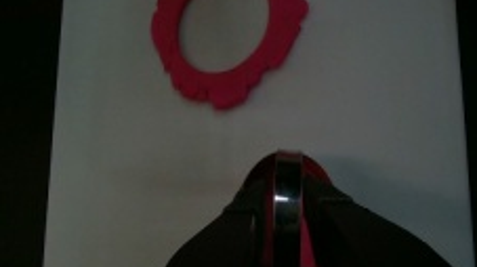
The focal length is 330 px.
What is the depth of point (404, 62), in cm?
20.9
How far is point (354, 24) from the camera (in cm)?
21.4
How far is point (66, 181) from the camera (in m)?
0.215
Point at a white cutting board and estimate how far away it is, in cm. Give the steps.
Position in the image: (368, 87)
Opposite edges: (53, 152), (465, 152)
Size in the image = 465 - 53 = 412 px
Real size: about 26.5 cm
Depth = focal length * real size / size in the image = 330 * 26.5 / 412 = 21.2 cm
